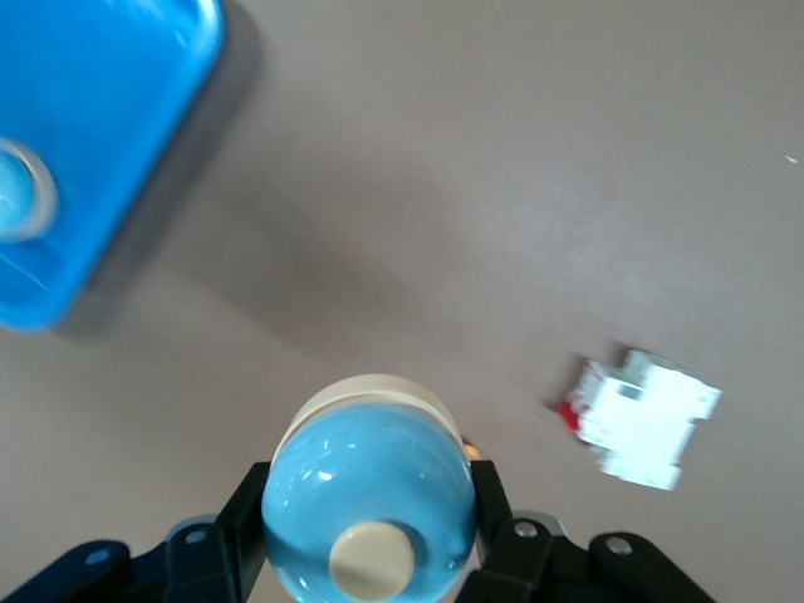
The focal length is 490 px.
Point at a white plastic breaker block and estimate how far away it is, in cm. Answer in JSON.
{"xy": [643, 418], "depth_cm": 29.9}
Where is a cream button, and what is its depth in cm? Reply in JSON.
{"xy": [372, 562], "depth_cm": 10.9}
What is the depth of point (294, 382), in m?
0.349
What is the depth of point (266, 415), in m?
0.356
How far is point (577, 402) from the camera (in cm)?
32.0
